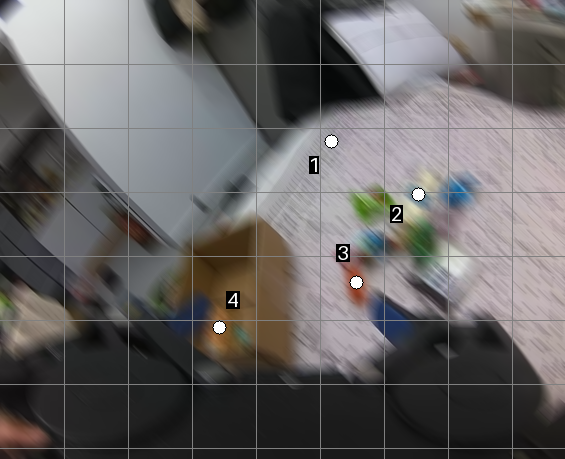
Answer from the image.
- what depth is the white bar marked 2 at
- 34.8 cm
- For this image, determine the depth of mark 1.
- 57.7 cm
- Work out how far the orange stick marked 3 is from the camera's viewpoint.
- 31.8 cm
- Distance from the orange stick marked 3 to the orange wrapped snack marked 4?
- 21.3 cm
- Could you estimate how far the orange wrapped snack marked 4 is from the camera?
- 37.2 cm
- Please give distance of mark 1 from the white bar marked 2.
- 29.1 cm
